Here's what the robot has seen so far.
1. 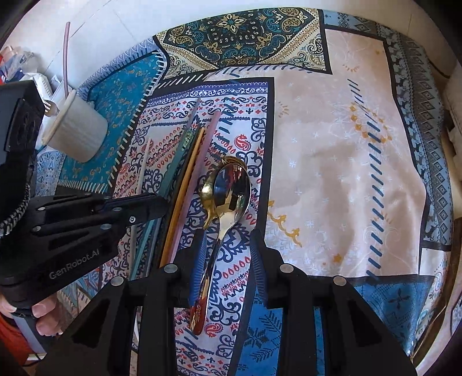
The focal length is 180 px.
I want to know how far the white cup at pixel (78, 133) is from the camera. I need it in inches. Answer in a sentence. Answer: It's 6.9 in away.
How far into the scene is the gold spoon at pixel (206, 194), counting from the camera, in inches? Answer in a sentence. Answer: I'd say 5.2 in.
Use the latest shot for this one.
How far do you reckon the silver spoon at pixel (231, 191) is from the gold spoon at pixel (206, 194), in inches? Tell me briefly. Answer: Approximately 0.8 in.
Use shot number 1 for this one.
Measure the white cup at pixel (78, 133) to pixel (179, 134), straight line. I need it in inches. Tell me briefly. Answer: 6.2 in
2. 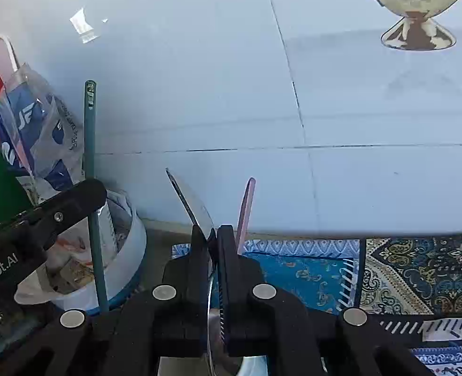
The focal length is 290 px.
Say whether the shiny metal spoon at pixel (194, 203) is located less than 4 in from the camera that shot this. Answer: No
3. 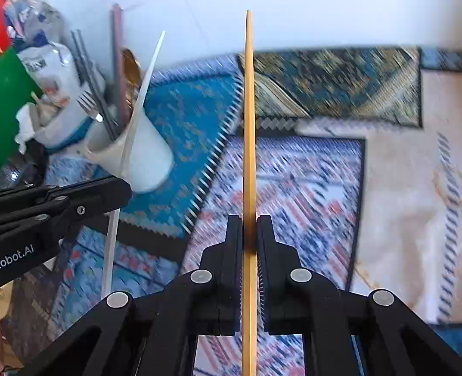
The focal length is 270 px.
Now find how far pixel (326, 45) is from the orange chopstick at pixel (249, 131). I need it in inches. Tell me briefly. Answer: Around 9.2 in.
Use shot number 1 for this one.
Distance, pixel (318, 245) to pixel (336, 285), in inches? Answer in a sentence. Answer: It's about 2.2 in.
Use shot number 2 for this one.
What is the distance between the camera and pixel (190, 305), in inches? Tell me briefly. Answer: About 3.0 in from the camera.
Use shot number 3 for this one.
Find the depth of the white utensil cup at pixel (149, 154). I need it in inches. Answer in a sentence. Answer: It's 12.3 in away.
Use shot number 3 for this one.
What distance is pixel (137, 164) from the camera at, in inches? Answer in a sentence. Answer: It's about 12.1 in away.
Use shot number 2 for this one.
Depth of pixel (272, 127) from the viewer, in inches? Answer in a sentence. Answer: It's about 9.5 in away.
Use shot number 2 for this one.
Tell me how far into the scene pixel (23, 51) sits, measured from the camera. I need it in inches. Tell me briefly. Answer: About 10.7 in from the camera.
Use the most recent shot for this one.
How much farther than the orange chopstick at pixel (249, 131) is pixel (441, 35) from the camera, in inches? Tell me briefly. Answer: 2.4 in, approximately.
